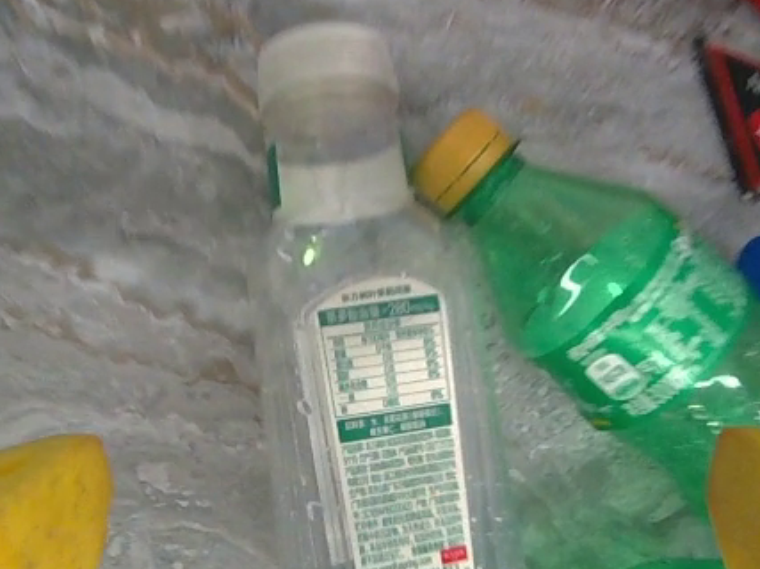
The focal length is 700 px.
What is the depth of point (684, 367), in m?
0.179
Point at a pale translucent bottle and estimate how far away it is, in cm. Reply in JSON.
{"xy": [397, 536], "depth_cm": 15.3}
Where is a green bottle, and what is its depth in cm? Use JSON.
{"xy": [614, 297], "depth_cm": 18.0}
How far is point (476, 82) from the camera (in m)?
0.250
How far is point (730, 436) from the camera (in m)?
0.088
